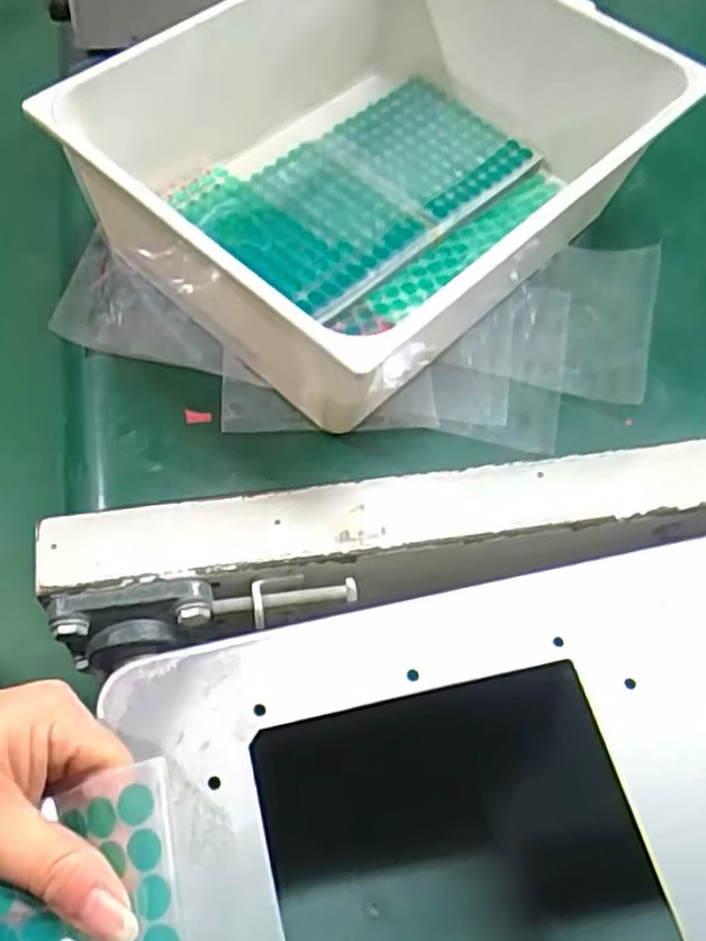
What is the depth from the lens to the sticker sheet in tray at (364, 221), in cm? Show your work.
Opposite edges: (169, 201), (559, 181)
Actual size parallel to the image plane ≈ 29.4 cm
Apparent size = √((559 - 169)² + (201 - 181)²) = 391 px
Focal length ≈ 790 px
Depth = focal length · actual size / apparent size = 790 · 29.4 / 391 = 59.4 cm
